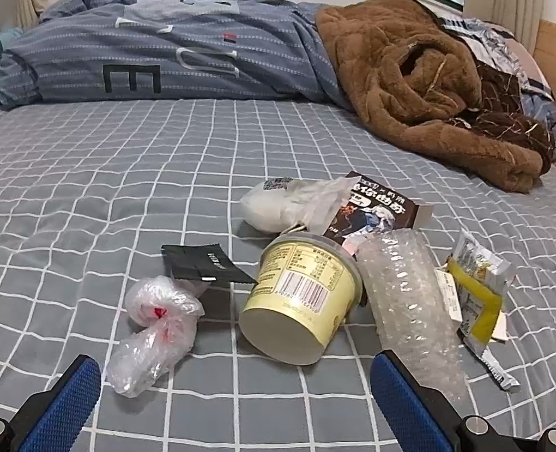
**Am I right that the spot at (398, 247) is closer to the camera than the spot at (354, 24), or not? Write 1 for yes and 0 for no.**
1

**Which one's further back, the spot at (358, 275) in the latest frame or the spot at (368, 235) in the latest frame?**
The spot at (368, 235) in the latest frame is farther.

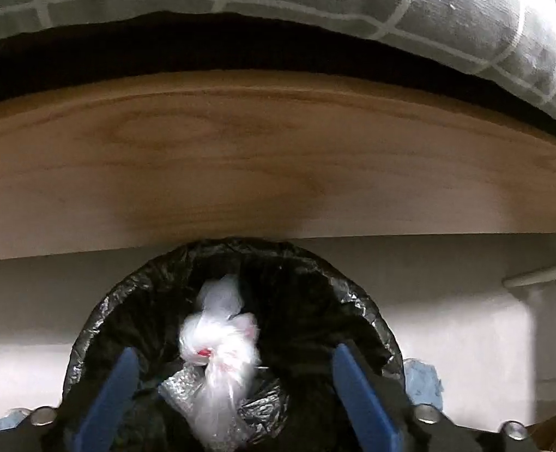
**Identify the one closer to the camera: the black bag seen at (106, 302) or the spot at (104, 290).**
The black bag seen at (106, 302) is nearer.

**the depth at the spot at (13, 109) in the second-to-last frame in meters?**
0.723 meters or so.

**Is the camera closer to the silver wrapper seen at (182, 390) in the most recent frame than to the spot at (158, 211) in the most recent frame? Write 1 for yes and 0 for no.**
0

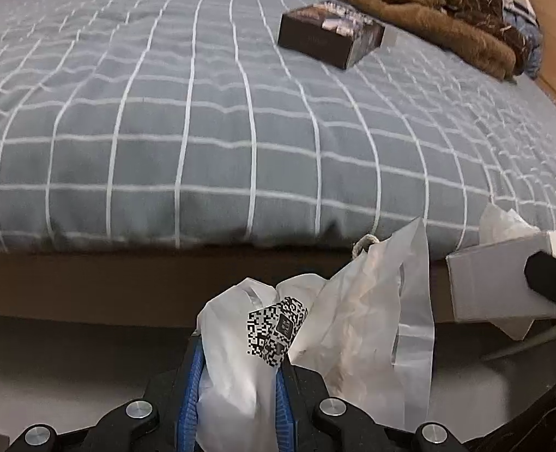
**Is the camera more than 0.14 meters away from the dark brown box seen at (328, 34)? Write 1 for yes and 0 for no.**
1

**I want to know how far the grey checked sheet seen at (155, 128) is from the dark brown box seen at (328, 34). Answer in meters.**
The distance is about 0.239 meters.

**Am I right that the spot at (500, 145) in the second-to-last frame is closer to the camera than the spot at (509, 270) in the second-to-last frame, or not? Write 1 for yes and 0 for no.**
1

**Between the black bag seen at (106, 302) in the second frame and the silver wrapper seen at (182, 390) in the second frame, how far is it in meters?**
Best guess: 0.225 meters.

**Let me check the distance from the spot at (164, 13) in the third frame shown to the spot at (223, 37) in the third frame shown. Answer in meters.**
Roughly 0.127 meters.

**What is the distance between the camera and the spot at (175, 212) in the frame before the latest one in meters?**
About 0.211 meters.

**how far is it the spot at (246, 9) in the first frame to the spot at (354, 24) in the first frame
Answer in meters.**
Roughly 0.294 meters in a straight line.

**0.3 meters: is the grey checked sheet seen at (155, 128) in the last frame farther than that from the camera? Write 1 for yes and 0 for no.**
0

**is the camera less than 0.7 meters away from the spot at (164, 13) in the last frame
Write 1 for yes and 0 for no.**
1

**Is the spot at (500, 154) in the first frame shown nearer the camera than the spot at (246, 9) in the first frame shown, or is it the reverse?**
That would be the spot at (500, 154) in the first frame shown.

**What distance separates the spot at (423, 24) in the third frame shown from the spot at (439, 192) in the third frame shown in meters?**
I'd say 0.639 meters.

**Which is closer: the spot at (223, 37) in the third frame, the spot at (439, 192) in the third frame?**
The spot at (439, 192) in the third frame.

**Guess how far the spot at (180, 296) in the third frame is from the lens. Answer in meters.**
That's 0.333 meters.

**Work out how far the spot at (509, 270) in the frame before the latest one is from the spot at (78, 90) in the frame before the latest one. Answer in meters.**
My estimate is 0.845 meters.

